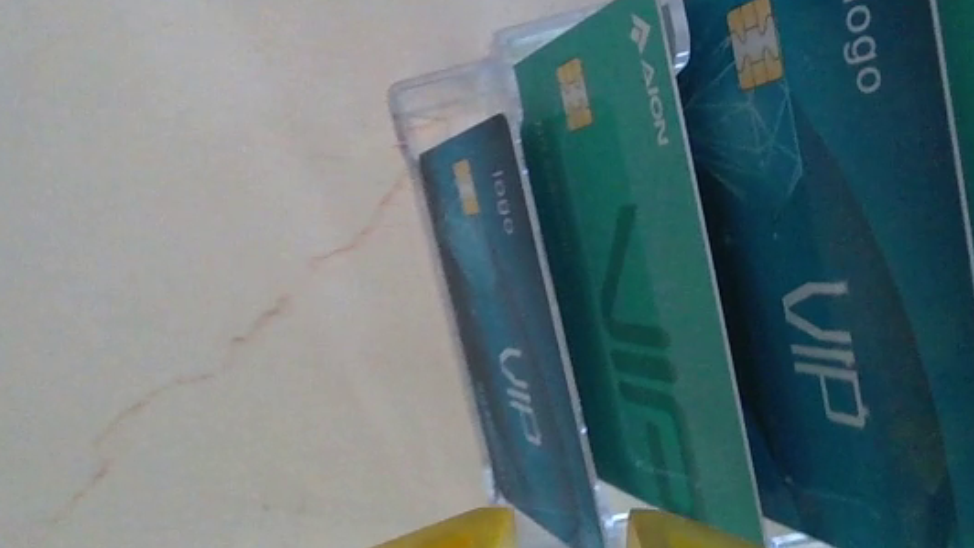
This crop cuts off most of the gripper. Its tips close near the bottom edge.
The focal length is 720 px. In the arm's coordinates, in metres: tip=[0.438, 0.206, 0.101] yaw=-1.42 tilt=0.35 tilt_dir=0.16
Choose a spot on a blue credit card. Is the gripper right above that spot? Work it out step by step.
Blue credit card: at (811, 81)
Where the gripper would land: (572, 440)
Gap right in the image ≈ 0.030 m
Gap up in the image ≈ 0.059 m
Image right, in the arm's axes = (cos(yaw), sin(yaw)) = (cos(-1.42), sin(-1.42)) = (0.150, -0.989)
Image up, in the arm's axes = (-sin(yaw), cos(yaw)) = (0.989, 0.150)
Move = gap right * image right + gap up * image up = 0.030 * (0.150, -0.989) + 0.059 * (0.989, 0.150) = (0.063, -0.021) m
New position = tip + move = (0.438, 0.206) + (0.063, -0.021) = (0.501, 0.185) m
Distance to move = sqrt(0.063^2 + (-0.021)^2) = 0.066 m
Lined up (within 0.02 m)? 0.066 >= 0.02, so no
